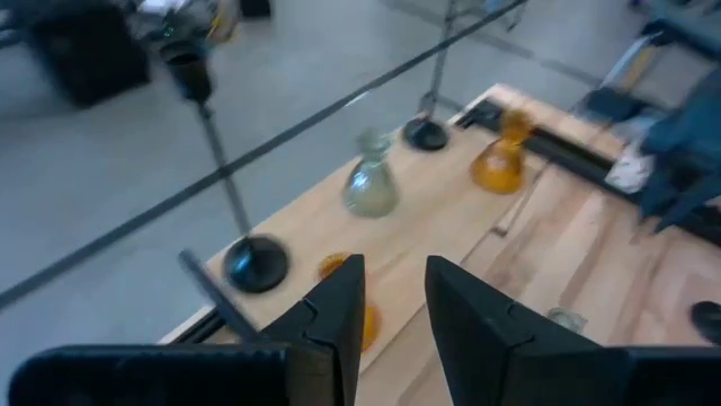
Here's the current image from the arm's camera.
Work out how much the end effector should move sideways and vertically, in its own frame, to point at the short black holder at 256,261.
left 117 mm, then down 119 mm
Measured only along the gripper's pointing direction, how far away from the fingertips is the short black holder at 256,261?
about 225 mm
